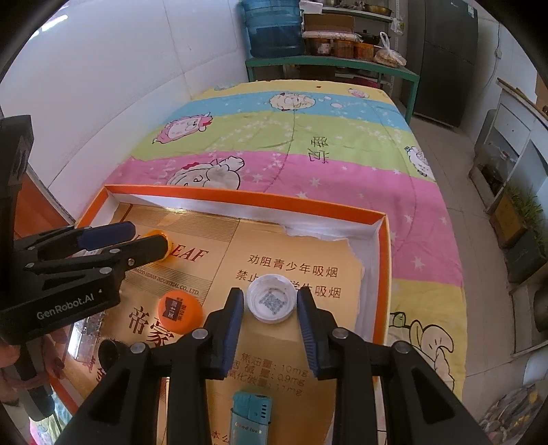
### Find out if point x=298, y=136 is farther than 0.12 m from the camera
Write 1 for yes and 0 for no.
1

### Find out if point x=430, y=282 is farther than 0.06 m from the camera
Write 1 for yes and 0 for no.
1

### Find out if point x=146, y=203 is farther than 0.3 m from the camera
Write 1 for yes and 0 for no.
0

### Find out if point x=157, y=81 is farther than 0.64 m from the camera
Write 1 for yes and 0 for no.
0

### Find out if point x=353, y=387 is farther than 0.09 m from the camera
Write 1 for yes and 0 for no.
0

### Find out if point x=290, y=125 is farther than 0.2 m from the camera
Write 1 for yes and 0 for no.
1

